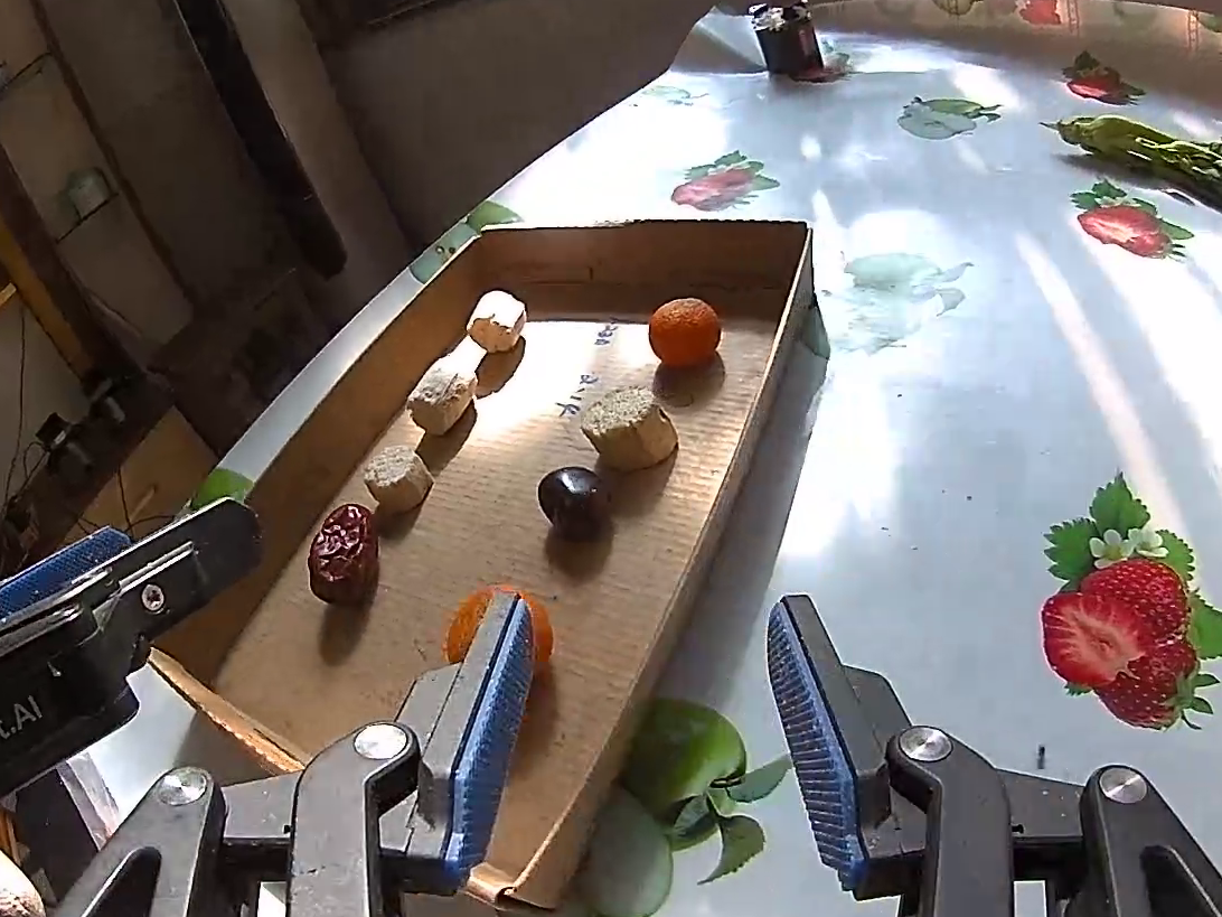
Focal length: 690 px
Distance, the tablecloth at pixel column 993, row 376 to the red date at pixel column 344, row 552, in centimetres?
Approximately 27.2cm.
open gripper how much for the dark plum, in centimetres?
Approximately 2.6cm.
Please tell me the depth of the red date as seen from the camera. Use centimetres.
Approximately 25.0cm.
Give the depth of the dark jar relative to the camera. Use centimetres.
Approximately 55.2cm.
